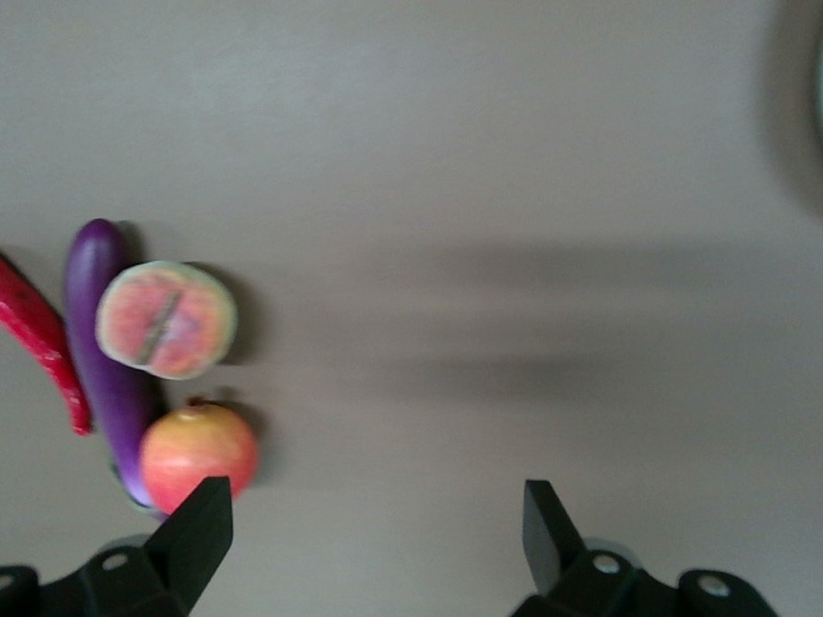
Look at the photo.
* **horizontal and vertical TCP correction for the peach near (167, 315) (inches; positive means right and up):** (-5, 2)
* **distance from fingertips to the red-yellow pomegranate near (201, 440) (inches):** 9
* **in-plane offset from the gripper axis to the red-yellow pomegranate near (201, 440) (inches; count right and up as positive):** (-5, -2)
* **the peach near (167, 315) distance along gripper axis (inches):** 6
